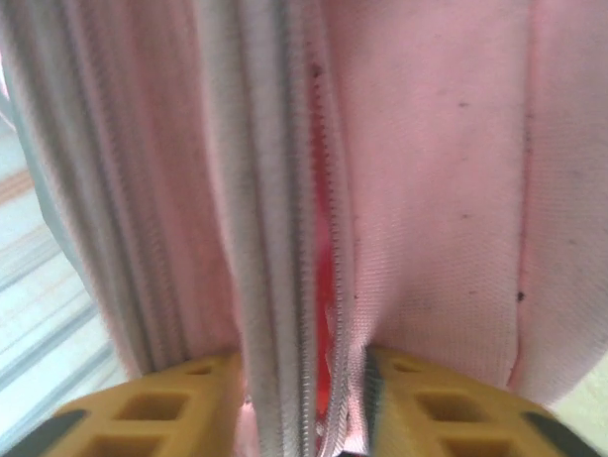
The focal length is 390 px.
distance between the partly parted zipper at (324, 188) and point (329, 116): 1.4 centimetres
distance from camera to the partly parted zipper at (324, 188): 7.7 centimetres
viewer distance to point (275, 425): 8.8 centimetres
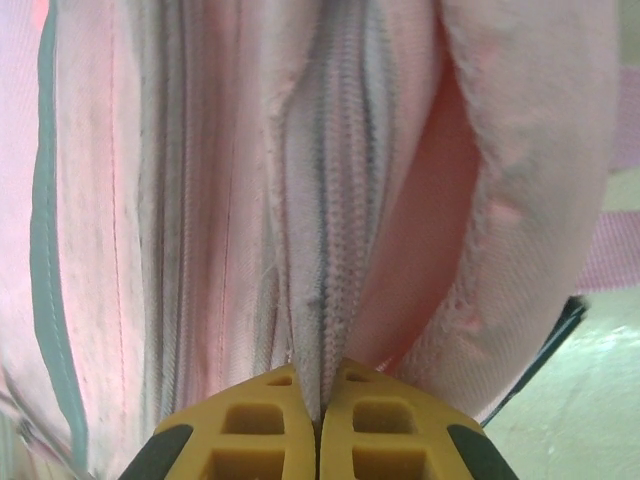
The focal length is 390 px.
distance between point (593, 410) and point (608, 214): 8.1 centimetres
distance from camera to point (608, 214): 13.7 centimetres
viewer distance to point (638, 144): 12.7 centimetres
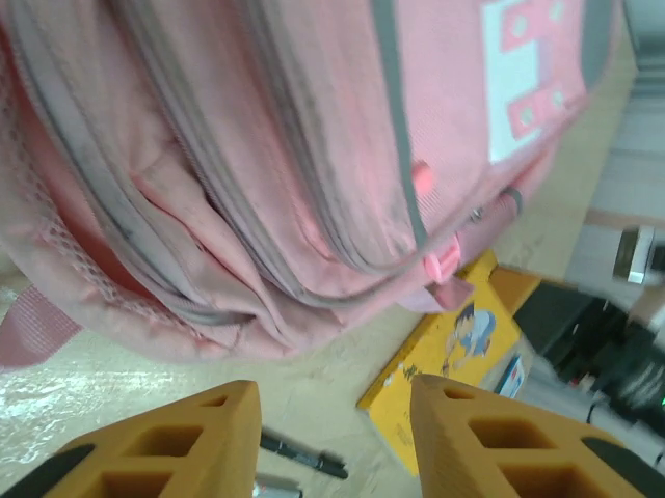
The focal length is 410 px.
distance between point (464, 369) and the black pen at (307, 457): 21.0 centimetres
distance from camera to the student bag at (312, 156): 15.2 centimetres
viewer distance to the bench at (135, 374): 20.4 centimetres
